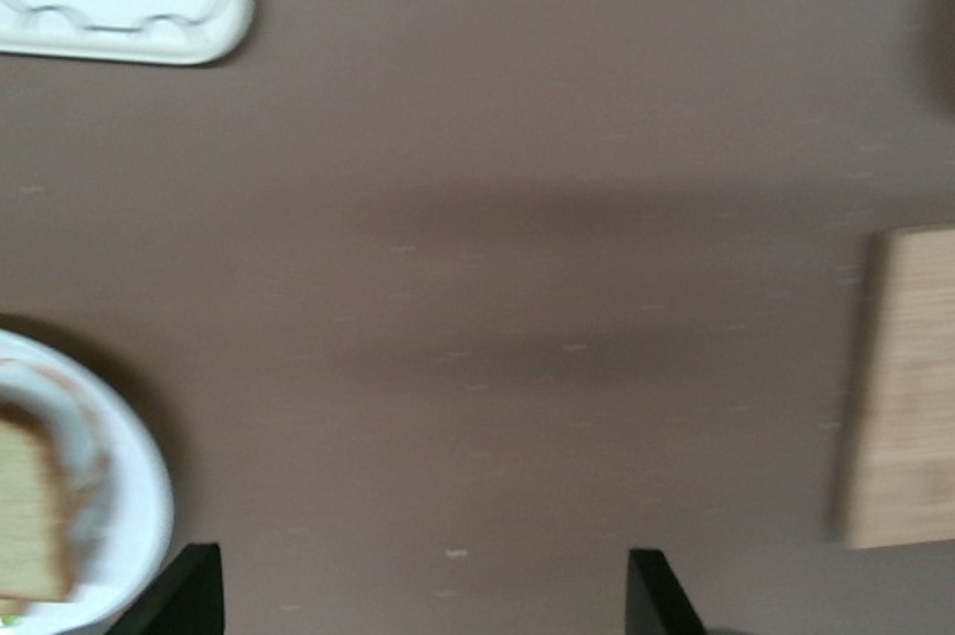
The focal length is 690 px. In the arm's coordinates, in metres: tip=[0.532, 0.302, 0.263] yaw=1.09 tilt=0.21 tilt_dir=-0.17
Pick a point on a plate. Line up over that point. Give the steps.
Plate: at (132, 499)
Where the gripper would land: (424, 275)
Gap right in the image ≈ -0.186 m
Gap up in the image ≈ -0.133 m
Image right, in the arm's axes = (cos(yaw), sin(yaw)) = (cos(1.09), sin(1.09)) = (0.462, 0.887)
Image up, in the arm's axes = (-sin(yaw), cos(yaw)) = (-0.887, 0.462)
Move = gap right × image right + gap up × image up = -0.186 × (0.462, 0.887) + (-0.133) × (-0.887, 0.462) = (0.032, -0.226) m
Target = tip + move = (0.532, 0.302) + (0.032, -0.226) = (0.564, 0.076) m
Length of the move = √(0.032² + (-0.226)²) = 0.228 m
Lined up to begin with (within 0.02 m)? 0.228 ≥ 0.02, so no
